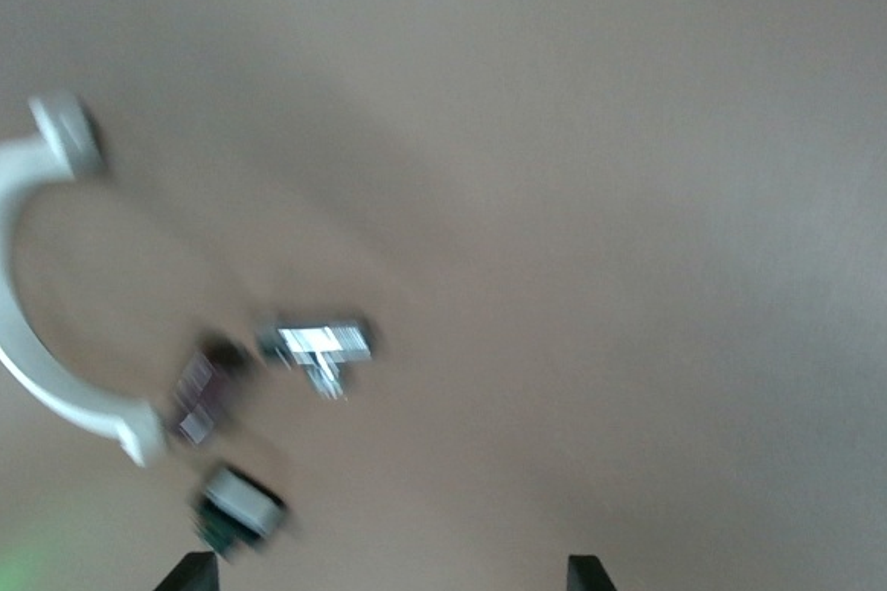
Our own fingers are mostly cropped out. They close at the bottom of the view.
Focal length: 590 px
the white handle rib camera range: 30cm.
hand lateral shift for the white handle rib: Left: 21cm.
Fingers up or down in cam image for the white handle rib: Up.
